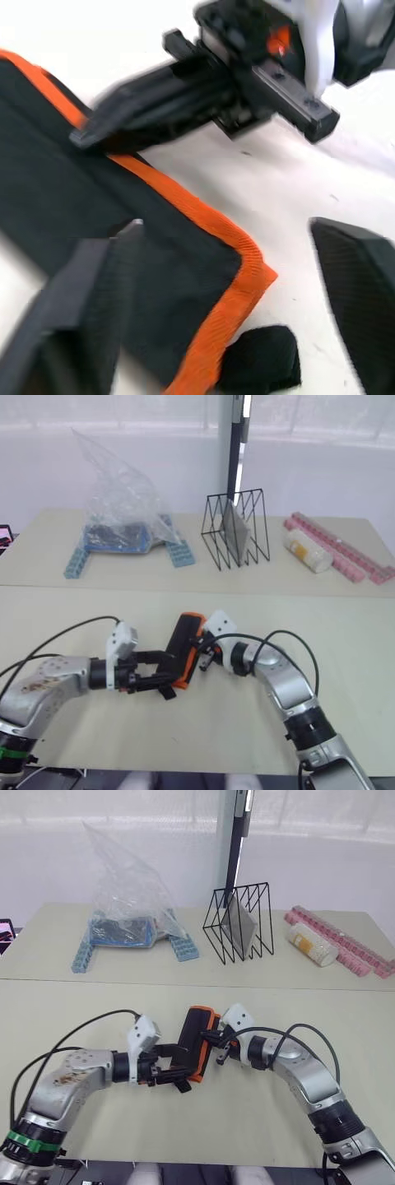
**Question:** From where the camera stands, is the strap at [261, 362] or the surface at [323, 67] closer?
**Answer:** The strap at [261, 362]

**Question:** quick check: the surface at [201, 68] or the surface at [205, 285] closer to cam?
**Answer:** The surface at [205, 285]

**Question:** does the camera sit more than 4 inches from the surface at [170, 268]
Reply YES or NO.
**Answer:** YES

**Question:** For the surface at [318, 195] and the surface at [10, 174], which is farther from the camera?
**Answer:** The surface at [318, 195]

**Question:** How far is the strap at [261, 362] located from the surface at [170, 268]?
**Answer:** 1.9 inches

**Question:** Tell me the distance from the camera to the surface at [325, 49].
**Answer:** 5.9 inches

